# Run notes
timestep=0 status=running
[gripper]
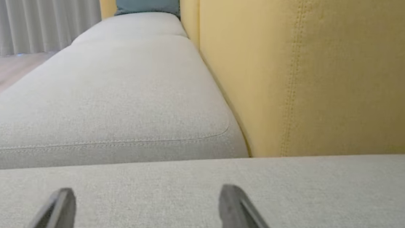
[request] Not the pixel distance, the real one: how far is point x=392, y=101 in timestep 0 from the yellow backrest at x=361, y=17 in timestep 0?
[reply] approximately 121 millimetres
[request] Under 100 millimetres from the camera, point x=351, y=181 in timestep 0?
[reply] no
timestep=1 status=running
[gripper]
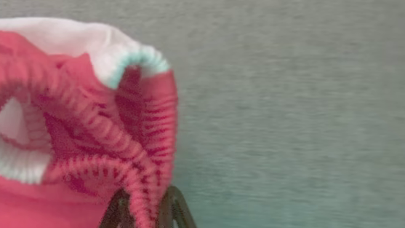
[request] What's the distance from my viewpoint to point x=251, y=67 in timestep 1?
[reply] approximately 160 millimetres
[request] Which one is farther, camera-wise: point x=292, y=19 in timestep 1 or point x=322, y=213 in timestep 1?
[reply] point x=292, y=19 in timestep 1
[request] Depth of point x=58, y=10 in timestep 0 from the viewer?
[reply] approximately 3533 millimetres
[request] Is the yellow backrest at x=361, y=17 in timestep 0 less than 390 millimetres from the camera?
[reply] no
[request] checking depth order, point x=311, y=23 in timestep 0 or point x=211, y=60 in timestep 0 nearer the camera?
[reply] point x=311, y=23 in timestep 0
